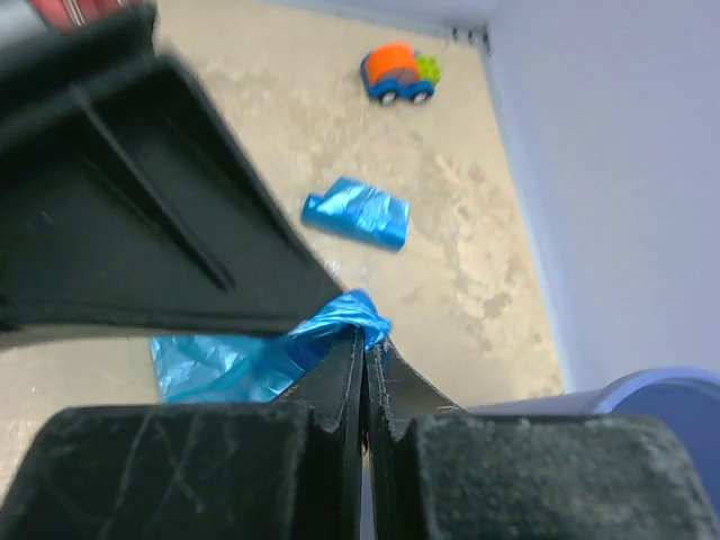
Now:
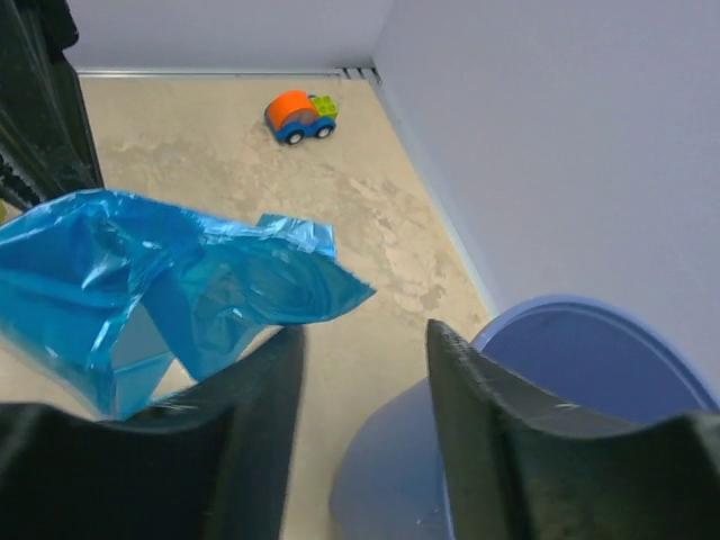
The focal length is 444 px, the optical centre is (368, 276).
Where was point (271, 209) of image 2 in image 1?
[348, 171]
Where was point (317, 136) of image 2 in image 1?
[412, 100]
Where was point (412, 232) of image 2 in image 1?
[490, 228]
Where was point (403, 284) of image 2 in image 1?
[469, 283]
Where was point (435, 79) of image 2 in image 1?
[557, 63]
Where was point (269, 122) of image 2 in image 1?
[364, 73]
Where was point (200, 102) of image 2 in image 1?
[295, 36]
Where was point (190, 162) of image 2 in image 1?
[272, 101]
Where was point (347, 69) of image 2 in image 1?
[457, 30]
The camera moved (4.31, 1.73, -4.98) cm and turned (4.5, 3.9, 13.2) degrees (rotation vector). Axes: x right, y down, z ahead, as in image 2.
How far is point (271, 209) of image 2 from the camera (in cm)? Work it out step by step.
Same point in image 1: (348, 171)
Lens distortion: small
Corrected for the turn = (348, 171) rotated by (-4.5, -3.9, -13.2) degrees = (299, 217)
Disparity in x = 299 - 271 = 28 px
Pixels from centre = 299 - 368 = -69 px
Depth = (focal length * move right - pixels from centre * move ahead) / disparity = (444 * 4.31 - (-69) * (-4.98)) / 28 = (1913.64 - 343.62) / 28 = 1570.02 / 28 = 56.1 cm
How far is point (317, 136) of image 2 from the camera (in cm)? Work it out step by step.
Same point in image 1: (412, 100)
Lens distortion: small
Corrected for the turn = (412, 100) rotated by (-4.5, -3.9, -13.2) degrees = (345, 137)
Disparity in x = 345 - 317 = 28 px
Pixels from centre = 345 - 368 = -23 px
Depth = (focal length * move right - pixels from centre * move ahead) / disparity = (444 * 4.31 - (-23) * (-4.98)) / 28 = (1913.64 - 114.54) / 28 = 1799.1 / 28 = 64.3 cm
